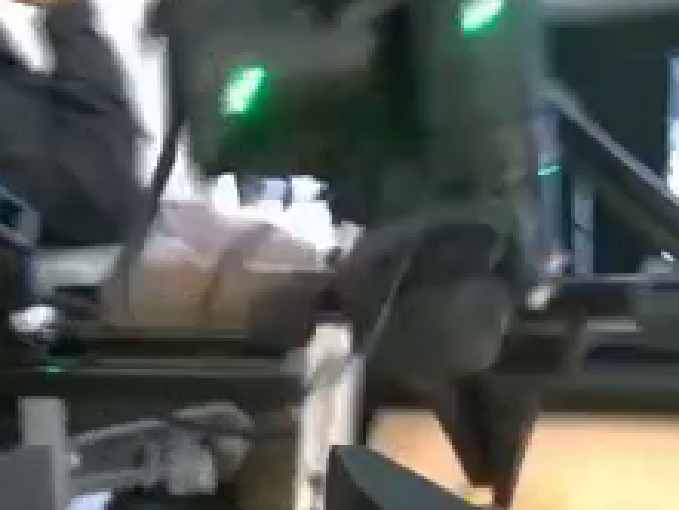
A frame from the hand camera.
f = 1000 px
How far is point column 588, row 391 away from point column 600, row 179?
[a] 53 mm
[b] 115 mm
b
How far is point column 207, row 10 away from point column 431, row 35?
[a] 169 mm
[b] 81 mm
b
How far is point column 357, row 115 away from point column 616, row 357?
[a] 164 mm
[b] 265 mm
b
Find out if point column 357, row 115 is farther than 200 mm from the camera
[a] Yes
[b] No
a
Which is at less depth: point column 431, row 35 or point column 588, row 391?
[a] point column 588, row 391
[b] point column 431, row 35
b
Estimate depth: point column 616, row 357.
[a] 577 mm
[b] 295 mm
a
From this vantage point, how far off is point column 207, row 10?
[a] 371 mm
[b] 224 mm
a
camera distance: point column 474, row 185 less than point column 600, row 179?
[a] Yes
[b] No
a
